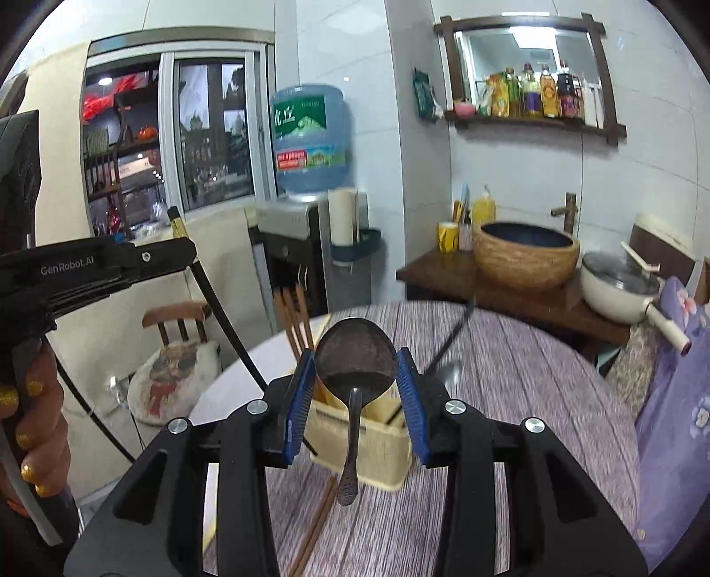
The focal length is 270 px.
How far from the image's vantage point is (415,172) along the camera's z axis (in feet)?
2.888

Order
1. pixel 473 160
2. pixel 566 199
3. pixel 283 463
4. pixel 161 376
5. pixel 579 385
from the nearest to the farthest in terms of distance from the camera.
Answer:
pixel 283 463, pixel 579 385, pixel 161 376, pixel 566 199, pixel 473 160

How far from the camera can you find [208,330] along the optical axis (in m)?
0.937

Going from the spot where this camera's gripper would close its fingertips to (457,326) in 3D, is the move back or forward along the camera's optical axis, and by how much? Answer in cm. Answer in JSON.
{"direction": "forward", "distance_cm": 10.6}

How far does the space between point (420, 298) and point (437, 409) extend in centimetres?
90.6

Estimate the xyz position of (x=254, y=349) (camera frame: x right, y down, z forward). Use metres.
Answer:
(-0.218, 0.137, 0.552)

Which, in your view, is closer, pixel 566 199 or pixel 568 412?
pixel 568 412

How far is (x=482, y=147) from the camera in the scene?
938 mm

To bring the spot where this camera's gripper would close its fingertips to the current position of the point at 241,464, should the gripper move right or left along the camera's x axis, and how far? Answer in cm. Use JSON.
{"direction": "left", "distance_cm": 3.0}

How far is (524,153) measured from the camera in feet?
2.723

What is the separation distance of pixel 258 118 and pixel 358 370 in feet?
3.712

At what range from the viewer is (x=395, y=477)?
25.3 cm

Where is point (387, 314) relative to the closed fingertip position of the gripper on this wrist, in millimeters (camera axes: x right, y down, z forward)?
(74, 31, 522)

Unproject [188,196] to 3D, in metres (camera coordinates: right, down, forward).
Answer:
(-0.608, -0.326, 0.822)

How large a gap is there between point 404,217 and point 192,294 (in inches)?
31.65

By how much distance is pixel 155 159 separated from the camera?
79.3cm

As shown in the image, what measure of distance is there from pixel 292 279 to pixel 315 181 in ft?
1.259

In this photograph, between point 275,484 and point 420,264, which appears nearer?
point 275,484

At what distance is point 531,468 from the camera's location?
4.8cm

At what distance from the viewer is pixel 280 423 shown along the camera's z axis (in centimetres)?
7.3

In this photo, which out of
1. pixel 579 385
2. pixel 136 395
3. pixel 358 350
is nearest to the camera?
pixel 358 350

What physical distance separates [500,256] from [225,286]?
3.119 ft

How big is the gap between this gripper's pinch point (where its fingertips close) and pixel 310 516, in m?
0.269

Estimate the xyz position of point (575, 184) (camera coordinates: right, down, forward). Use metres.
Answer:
(0.832, -0.386, 0.730)

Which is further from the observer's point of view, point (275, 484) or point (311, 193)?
point (311, 193)

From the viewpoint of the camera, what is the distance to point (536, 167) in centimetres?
81.9

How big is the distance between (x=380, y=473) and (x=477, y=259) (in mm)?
714
